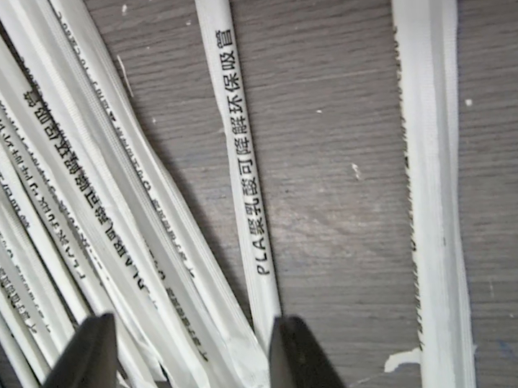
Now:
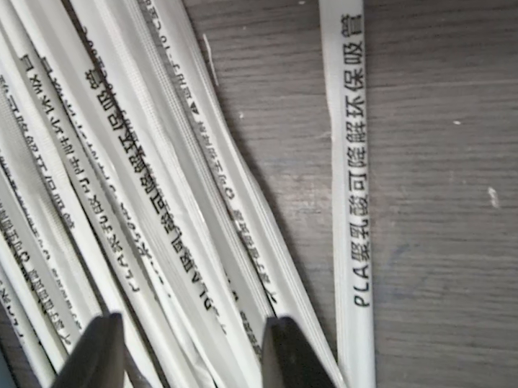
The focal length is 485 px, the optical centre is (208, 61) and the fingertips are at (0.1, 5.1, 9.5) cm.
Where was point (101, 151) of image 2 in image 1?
[41, 158]
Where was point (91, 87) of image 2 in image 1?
[29, 105]
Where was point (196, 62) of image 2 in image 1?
[111, 79]
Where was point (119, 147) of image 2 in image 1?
[55, 153]
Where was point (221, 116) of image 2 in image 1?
[135, 122]
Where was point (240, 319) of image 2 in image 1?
[168, 295]
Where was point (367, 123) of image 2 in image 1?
[247, 117]
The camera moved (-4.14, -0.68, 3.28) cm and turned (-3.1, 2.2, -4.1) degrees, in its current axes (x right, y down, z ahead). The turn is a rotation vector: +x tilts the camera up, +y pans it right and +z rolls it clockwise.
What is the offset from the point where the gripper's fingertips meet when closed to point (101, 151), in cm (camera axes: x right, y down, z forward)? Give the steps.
Match in image 1: (41, 158)
Lens distortion: small
Corrected for the turn = (41, 158) rotated by (3.1, -2.2, 4.1) degrees = (16, 119)
Parallax in x = 16 - 101 = -85 px
Pixels from centre = 16 - 208 = -192 px
Depth = (focal length * move right - pixels from centre * move ahead) / parallax = (485 * (-4.14) - (-192) * 3.28) / (-85) = (-2007.9 - (-629.76)) / (-85) = -1378.14 / (-85) = 16.2 cm
Right of the camera: about -3.5 cm
Down from the camera: about 2.8 cm
Offset = (right, down, depth) - fingertips = (-3.5, 2.8, 16.2) - (0.1, 5.1, 9.5) = (-3.6, -2.3, 6.7) cm
Between the fingers? no
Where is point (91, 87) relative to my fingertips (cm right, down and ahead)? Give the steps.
Match in image 1: (29, 105)
Lens distortion: small
Corrected for the turn = (29, 105) rotated by (3.1, -2.2, 4.1) degrees = (6, 65)
Parallax in x = 6 - 91 = -85 px
Pixels from centre = 6 - 208 = -202 px
Depth = (focal length * move right - pixels from centre * move ahead) / parallax = (485 * (-4.14) - (-202) * 3.28) / (-85) = (-2007.9 - (-662.56)) / (-85) = -1345.34 / (-85) = 15.8 cm
Right of the camera = (x - centre x) * depth / focal length = (91 - 208) * 15.8 / 485 = -3.8 cm
Down from the camera = (y - centre y) * depth / focal length = (87 - 61) * 15.8 / 485 = 0.8 cm
Offset = (right, down, depth) - fingertips = (-3.8, 0.8, 15.8) - (0.1, 5.1, 9.5) = (-3.9, -4.3, 6.3) cm
Between the fingers? no
